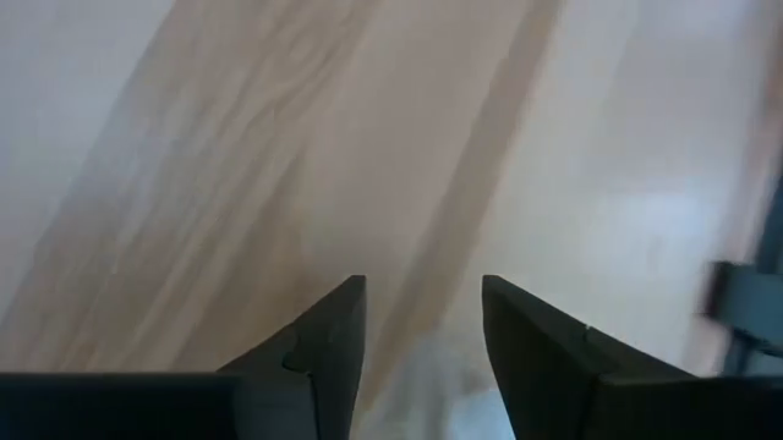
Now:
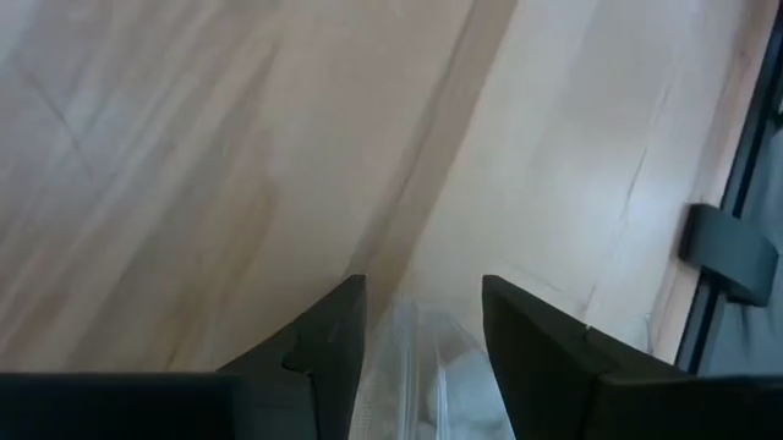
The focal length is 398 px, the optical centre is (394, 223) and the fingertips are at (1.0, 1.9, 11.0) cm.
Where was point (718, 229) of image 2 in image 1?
[750, 284]
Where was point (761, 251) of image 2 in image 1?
out of view
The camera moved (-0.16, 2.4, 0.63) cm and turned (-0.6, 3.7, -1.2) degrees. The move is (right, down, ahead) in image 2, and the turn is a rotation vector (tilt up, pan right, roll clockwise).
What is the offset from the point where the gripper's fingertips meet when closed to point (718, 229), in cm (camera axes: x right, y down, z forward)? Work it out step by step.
In image 1: (750, 284)
Lens distortion: small
Corrected for the turn = (750, 284) rotated by (0.6, -3.7, 1.2) degrees = (704, 283)
Disparity in y = 283 - 229 = 54 px
Pixels from centre = 283 - 223 = 60 px
Depth = (focal length * move down - pixels from centre * move ahead) / disparity = (398 * 2.4 - 60 * 0.63) / 54 = (955.2 - 37.8) / 54 = 917.4 / 54 = 17.0 cm
Right of the camera ≈ 14.1 cm
Down from the camera ≈ 0.2 cm
Offset = (right, down, depth) - fingertips = (14.1, 0.2, 17.0) - (1.0, 1.9, 11.0) = (13.1, -1.7, 6.0) cm
Between the fingers? no
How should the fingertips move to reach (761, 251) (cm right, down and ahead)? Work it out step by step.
In image 1: out of view, so can't triangulate
Depth by eye ≈ 16.8 cm
Right of the camera ≈ 15.8 cm
Down from the camera ≈ 1.2 cm
Offset = (right, down, depth) - fingertips = (15.8, 1.2, 16.8) - (1.0, 1.9, 11.0) = (14.8, -0.7, 5.8) cm
Between the fingers? no
